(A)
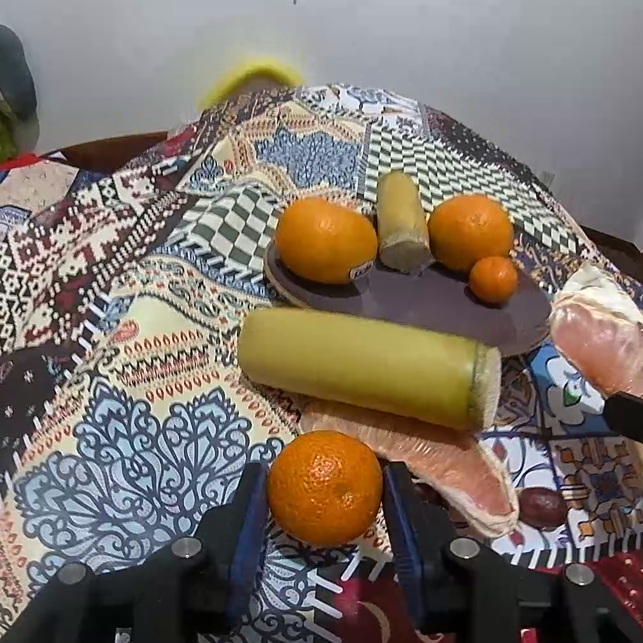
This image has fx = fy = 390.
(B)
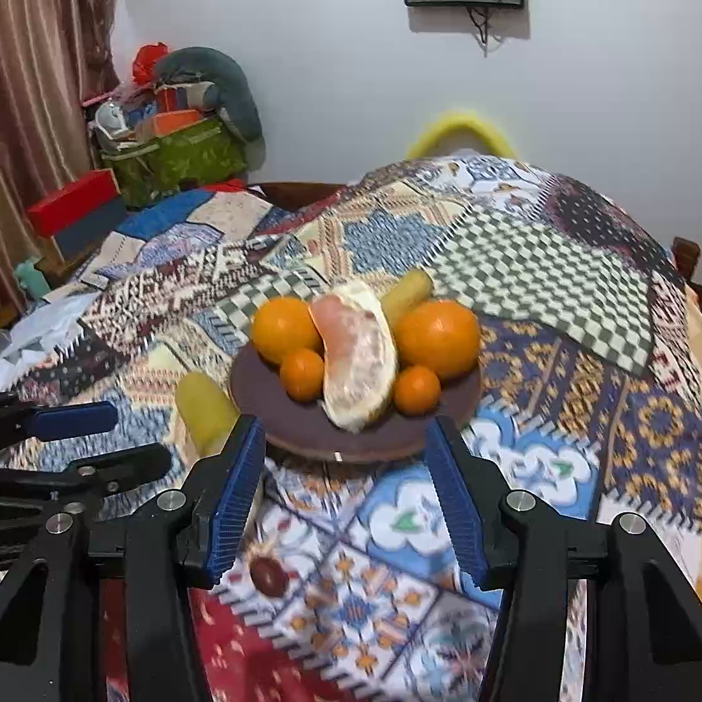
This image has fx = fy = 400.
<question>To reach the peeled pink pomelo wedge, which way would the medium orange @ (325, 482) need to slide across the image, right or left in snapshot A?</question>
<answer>right</answer>
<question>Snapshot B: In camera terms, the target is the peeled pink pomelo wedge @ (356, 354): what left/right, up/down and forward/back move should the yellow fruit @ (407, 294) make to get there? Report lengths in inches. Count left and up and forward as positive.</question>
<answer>(+1.8, -1.9, -2.6)</answer>
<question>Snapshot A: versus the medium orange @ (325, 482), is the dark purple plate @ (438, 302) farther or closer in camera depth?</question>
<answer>farther</answer>
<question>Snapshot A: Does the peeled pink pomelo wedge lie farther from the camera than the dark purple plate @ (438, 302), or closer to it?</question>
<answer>closer</answer>
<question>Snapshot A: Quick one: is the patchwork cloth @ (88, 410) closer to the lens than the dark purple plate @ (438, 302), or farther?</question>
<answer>closer</answer>
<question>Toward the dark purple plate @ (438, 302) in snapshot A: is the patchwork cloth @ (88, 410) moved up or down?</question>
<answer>up</answer>
